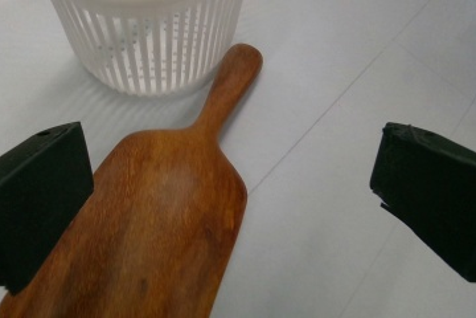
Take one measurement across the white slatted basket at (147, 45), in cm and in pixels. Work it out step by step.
Actual span ≈ 10.5 cm
Edge pixels: (73, 48), (228, 48)
Apparent span = 228 - 73 = 155 px
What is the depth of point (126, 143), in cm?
15.9
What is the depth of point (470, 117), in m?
0.258
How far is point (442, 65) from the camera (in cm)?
27.7
